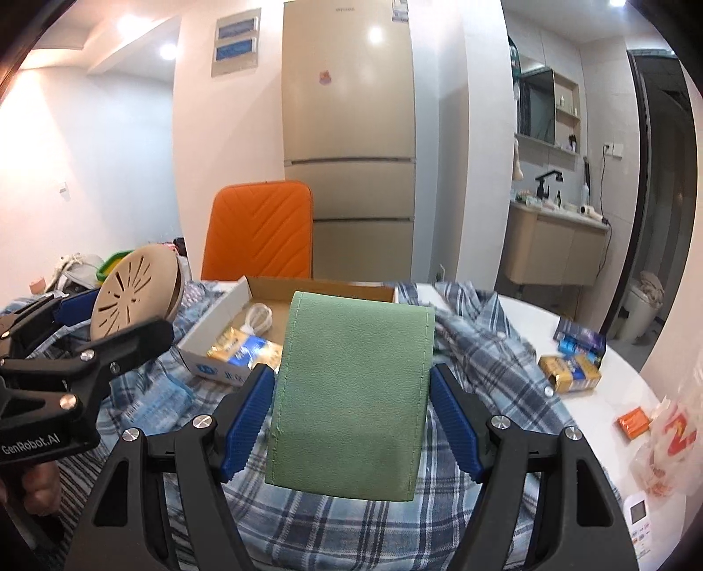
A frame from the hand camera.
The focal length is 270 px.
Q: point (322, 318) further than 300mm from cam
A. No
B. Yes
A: A
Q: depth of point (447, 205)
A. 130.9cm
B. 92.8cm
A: A
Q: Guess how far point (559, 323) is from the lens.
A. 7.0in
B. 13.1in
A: B
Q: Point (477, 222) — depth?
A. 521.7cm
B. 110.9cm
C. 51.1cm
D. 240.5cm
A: B
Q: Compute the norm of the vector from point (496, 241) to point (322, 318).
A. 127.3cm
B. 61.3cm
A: A
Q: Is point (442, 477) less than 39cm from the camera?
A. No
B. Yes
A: B
